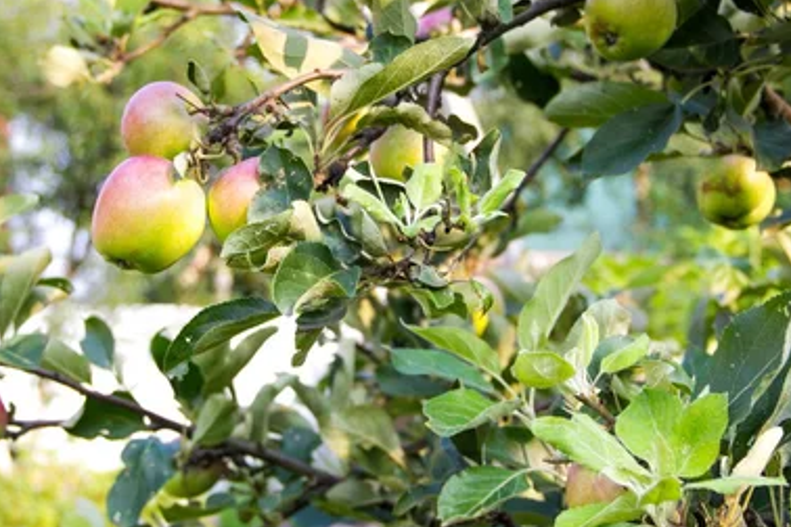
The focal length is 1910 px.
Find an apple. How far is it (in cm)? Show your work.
Location: (147, 216)
Edges: (114, 262), (174, 168)
Span in pixels = √((174 − 114)² + (262 − 168)²) = 112 px
True span ≈ 7.3 cm
Depth = focal length × true span / span in pixels = 1910 × 7.3 / 112 = 124.5 cm
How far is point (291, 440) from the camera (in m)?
1.759
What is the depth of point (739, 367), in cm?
123.3
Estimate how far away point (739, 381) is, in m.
1.230
